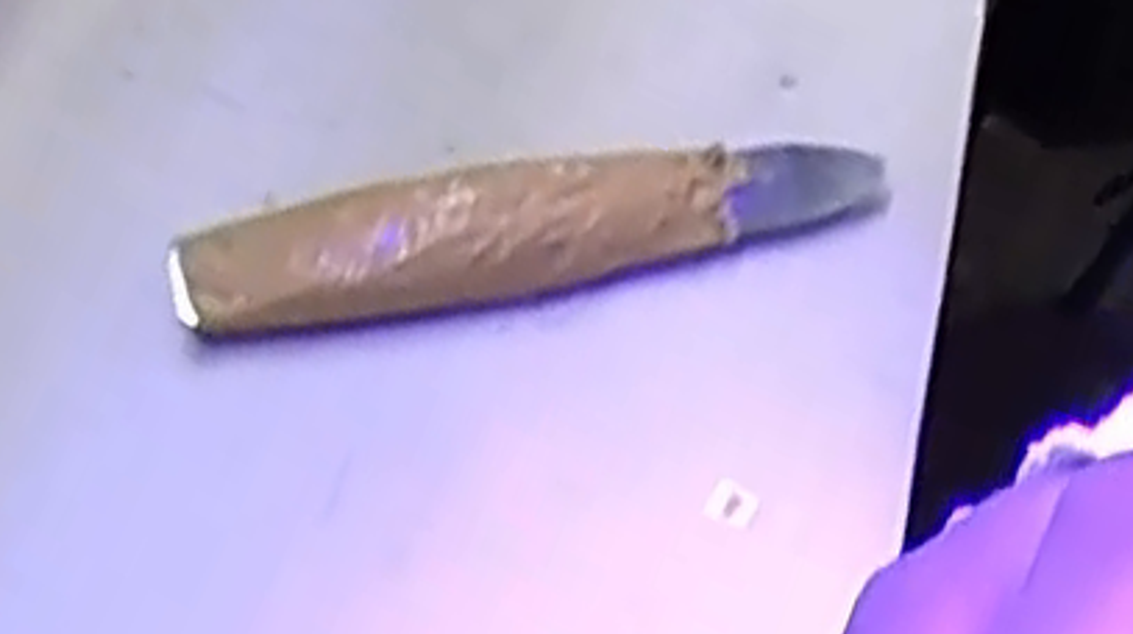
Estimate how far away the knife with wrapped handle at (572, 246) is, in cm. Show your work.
Edge pixels: (170, 277), (884, 182)
Physical span ≈ 16.9 cm
Span in pixels = √((884 - 170)² + (277 - 182)²) = 720 px
Focal length ≈ 1720 px
Depth = focal length · physical span / span in pixels = 1720 · 16.9 / 720 = 40.4 cm
